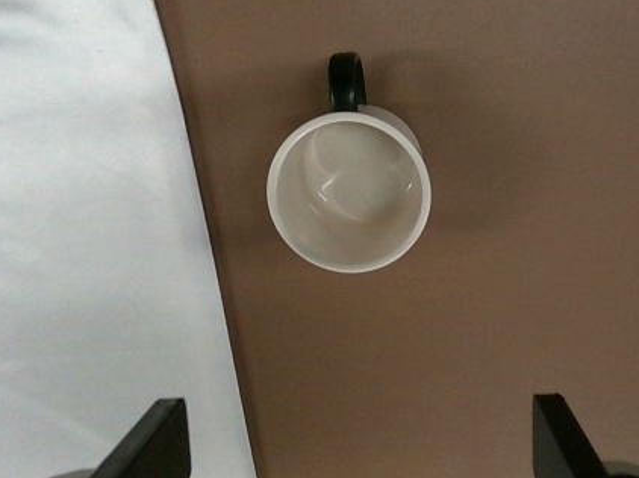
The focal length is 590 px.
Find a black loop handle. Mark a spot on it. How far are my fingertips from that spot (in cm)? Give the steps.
Where the fingertips would meet: at (361, 404), depth ≈ 16.4 cm
Black loop handle: at (347, 90), depth ≈ 34.2 cm
Forward = object depth − fingertip depth = 34.2 − 16.4 = 17.8 cm
Right of the fingertips ≈ -2.0 cm
Down from the fingertips ≈ -11.9 cm
Straight-line distance = √(forward² + right² + down²) = √(17.8² + (-2.0)² + (-11.9)²) = 21.5 cm
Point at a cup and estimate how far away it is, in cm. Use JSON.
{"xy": [347, 189], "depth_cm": 42.3}
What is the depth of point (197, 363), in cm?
46.2
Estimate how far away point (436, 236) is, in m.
0.43
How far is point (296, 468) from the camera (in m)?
0.49
